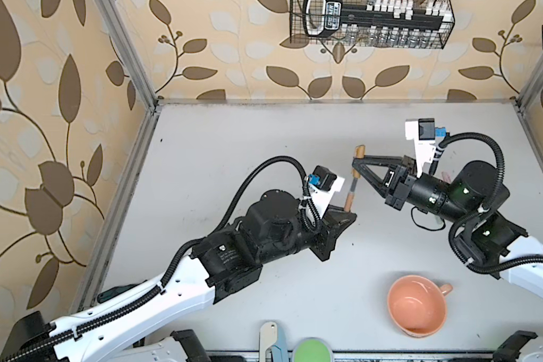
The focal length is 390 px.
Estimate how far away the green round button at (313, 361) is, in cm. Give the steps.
Opposite edges: (292, 361), (334, 361)
Real size ≈ 8.2 cm
Apparent size = 334 - 292 = 42 px
Depth = focal length * real size / apparent size = 390 * 8.2 / 42 = 76.1 cm
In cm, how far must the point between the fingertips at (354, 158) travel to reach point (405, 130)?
10.1
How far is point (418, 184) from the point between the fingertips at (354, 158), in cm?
11.5
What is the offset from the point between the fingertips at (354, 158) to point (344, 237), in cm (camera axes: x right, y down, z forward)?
-1.4, 14.2, 2.6
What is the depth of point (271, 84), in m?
1.212
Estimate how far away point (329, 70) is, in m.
1.169
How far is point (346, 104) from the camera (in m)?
1.227
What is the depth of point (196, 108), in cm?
121.7
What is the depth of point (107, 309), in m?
0.457
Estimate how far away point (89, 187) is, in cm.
95.8
